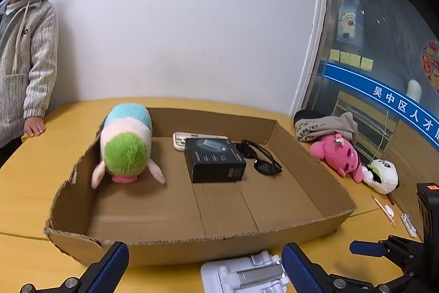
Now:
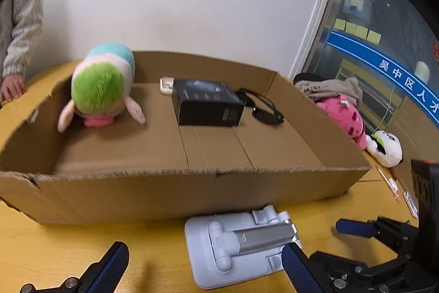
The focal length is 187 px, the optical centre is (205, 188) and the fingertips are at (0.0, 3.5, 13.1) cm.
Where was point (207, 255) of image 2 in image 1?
[217, 289]
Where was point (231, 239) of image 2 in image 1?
[234, 277]
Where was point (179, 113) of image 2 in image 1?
[192, 173]
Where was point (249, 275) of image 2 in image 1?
out of view
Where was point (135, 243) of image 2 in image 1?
[163, 281]
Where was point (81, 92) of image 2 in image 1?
[113, 159]
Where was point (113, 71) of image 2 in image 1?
[139, 142]
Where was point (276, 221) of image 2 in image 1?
[269, 263]
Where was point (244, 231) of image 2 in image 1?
[244, 271]
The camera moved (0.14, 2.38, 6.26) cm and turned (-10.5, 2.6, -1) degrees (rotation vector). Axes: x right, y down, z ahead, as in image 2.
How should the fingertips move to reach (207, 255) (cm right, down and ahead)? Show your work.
Match in image 1: (217, 289)
Lens distortion: too large to triangulate
Estimated depth ≈ 14.6 cm
Right of the camera ≈ 0.1 cm
Down from the camera ≈ 5.5 cm
From the fingertips = (right, down, depth) − fingertips = (0.1, 5.5, 14.6) − (0.0, 3.5, 13.1) = (0.1, 2.0, 1.5) cm
Would the fingertips close on that exact spot? no
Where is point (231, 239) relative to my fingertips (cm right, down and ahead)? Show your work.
Match in image 1: (234, 277)
Lens distortion: small
Without the rotation = (234, 277) rotated by (10.5, -2.6, 1) degrees = (223, 238)
Shift in x = 223 − 231 = -8 px, too small to triangulate
Estimated depth ≈ 14.9 cm
Right of the camera ≈ 2.2 cm
Down from the camera ≈ 4.2 cm
From the fingertips = (right, down, depth) − fingertips = (2.2, 4.2, 14.9) − (0.0, 3.5, 13.1) = (2.2, 0.7, 1.8) cm
Would the fingertips close on that exact spot? no
